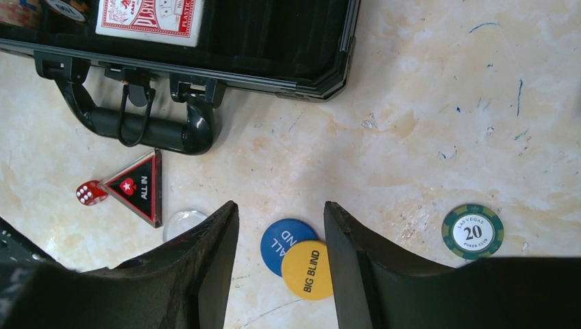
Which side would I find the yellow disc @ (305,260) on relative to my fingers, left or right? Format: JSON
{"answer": "right"}

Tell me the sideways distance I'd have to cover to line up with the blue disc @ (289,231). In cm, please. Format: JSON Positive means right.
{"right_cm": 0.3}

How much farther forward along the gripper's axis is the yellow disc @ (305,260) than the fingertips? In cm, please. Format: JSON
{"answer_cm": 1.2}

